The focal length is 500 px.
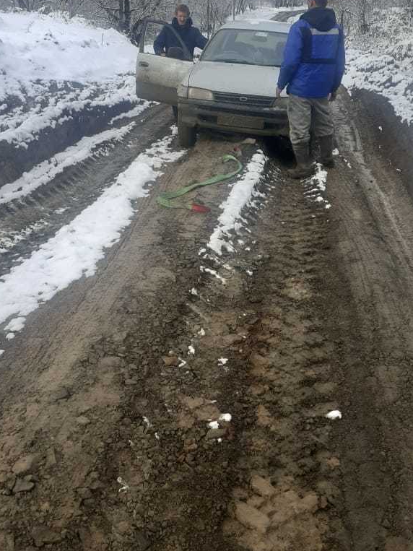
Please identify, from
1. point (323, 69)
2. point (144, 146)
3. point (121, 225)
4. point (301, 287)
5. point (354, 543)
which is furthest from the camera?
point (144, 146)

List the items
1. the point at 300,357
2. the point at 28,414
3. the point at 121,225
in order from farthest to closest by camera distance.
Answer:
the point at 121,225
the point at 300,357
the point at 28,414

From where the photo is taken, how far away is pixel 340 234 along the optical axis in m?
5.11

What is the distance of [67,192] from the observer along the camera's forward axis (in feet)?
20.3

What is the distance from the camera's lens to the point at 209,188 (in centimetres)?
610

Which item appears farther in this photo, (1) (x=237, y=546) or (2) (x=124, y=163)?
(2) (x=124, y=163)

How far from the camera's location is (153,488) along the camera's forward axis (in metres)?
2.43

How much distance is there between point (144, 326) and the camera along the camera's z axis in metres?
3.63

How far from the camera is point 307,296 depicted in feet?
13.4

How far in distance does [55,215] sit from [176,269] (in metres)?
1.89

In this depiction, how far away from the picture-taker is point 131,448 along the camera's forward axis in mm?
2642

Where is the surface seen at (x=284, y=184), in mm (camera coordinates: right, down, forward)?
(1009, -1178, 6538)

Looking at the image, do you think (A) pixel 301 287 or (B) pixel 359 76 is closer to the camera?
(A) pixel 301 287

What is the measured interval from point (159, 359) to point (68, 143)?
5.69 meters

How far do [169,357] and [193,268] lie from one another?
4.04 feet

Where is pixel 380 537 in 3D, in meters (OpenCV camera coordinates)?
(0.78, 1.17, 2.19)

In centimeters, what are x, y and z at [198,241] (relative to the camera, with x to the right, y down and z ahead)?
(-8, -33, 485)

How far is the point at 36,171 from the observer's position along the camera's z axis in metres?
6.69

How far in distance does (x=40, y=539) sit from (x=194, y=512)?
689 mm

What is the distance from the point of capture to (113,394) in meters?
3.00

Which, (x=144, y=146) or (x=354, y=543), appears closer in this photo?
(x=354, y=543)

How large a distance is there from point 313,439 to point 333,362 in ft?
2.34

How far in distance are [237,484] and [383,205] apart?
14.5 ft
